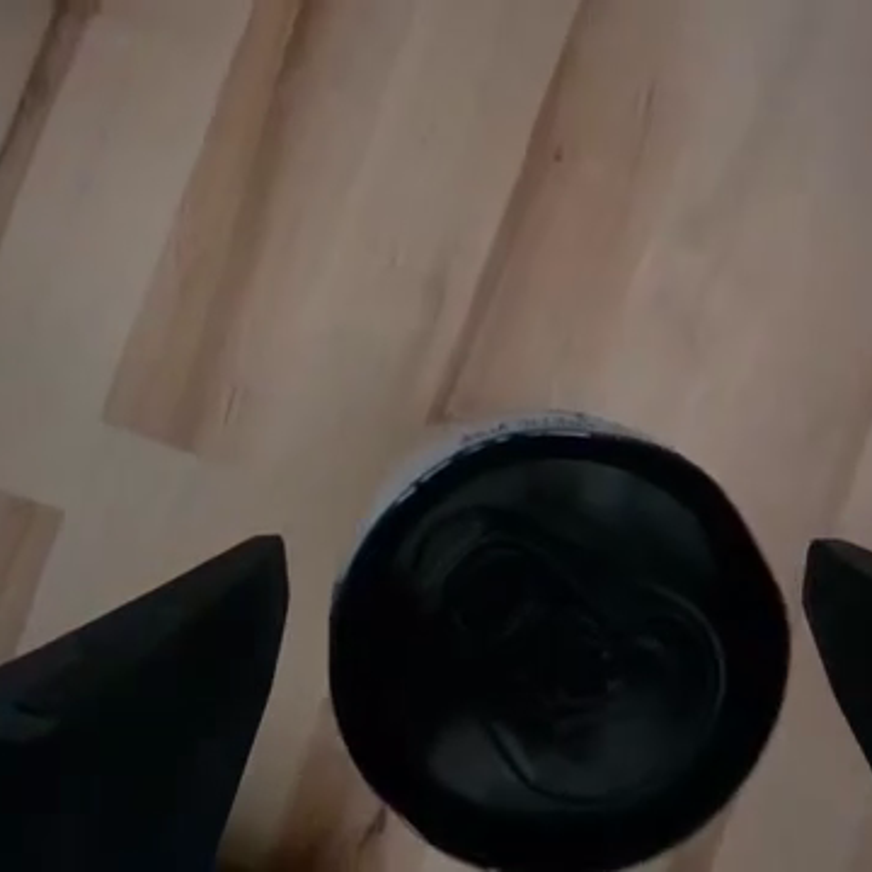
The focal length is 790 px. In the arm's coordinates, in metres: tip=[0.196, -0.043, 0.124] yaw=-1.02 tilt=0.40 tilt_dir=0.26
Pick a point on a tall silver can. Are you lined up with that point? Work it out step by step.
Tall silver can: pixel (558, 635)
Where the gripper would land: (564, 579)
Error right in the picture ≈ -0.004 m
Error up in the picture ≈ -0.005 m
Picture right, in the arm's axes = (cos(yaw), sin(yaw)) = (cos(-1.02), sin(-1.02)) = (0.523, -0.852)
Picture up, in the arm's axes = (-sin(yaw), cos(yaw)) = (0.852, 0.523)
Move = error right * picture right + error up * picture up = -0.004 * (0.523, -0.852) + (-0.005) * (0.852, 0.523) = (-0.006, 0.001) m
Target = tip + move = (0.196, -0.043) + (-0.006, 0.001) = (0.190, -0.042) m
Length of the move = sqrt((-0.006)^2 + 0.001^2) = 0.006 m
Lined up (within 0.02 m)? 0.006 < 0.02, so yes
